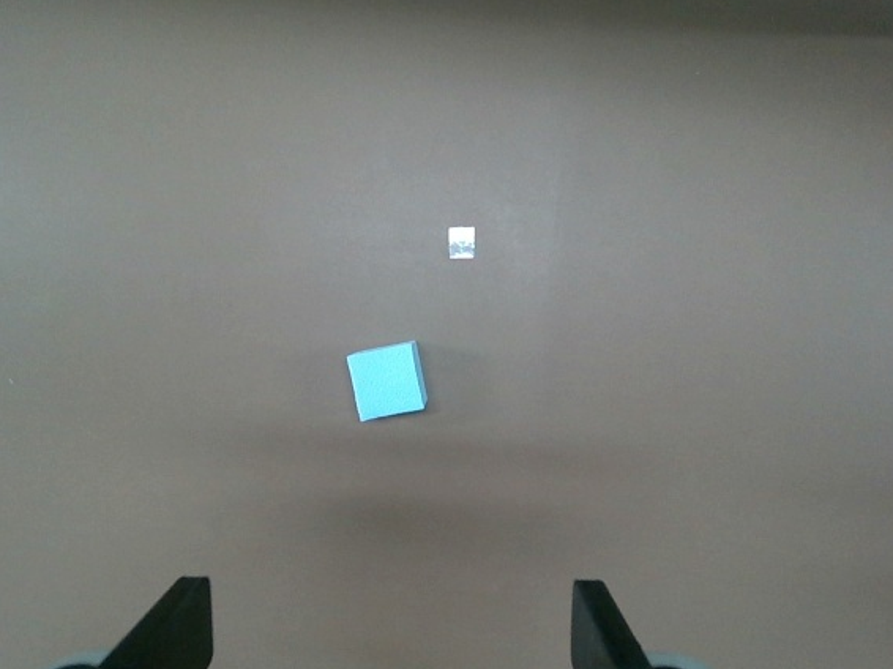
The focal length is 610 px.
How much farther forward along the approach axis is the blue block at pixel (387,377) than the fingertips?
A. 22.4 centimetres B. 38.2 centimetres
B.
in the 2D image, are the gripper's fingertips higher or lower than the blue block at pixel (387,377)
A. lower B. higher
A.
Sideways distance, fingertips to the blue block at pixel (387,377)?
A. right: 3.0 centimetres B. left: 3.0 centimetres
B.
